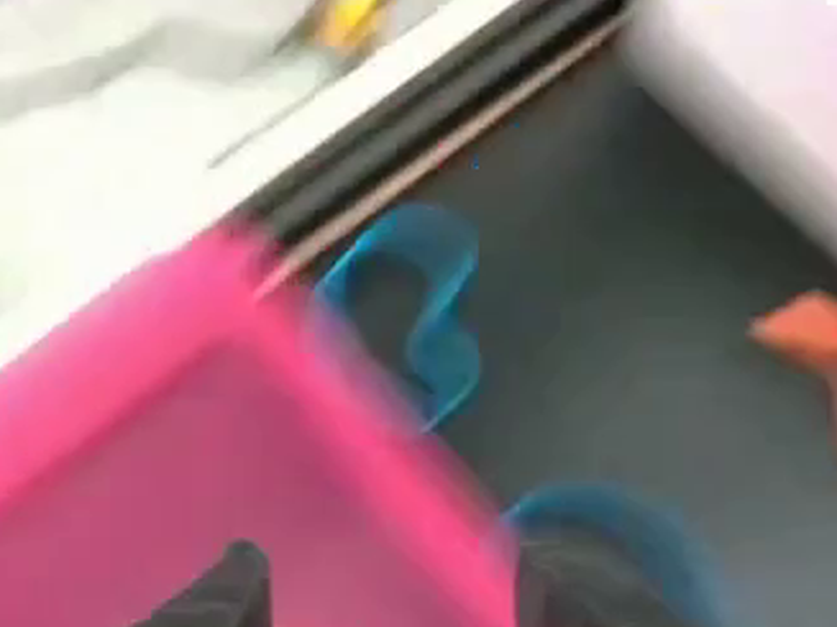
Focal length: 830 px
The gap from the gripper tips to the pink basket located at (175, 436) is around seventeen centimetres.
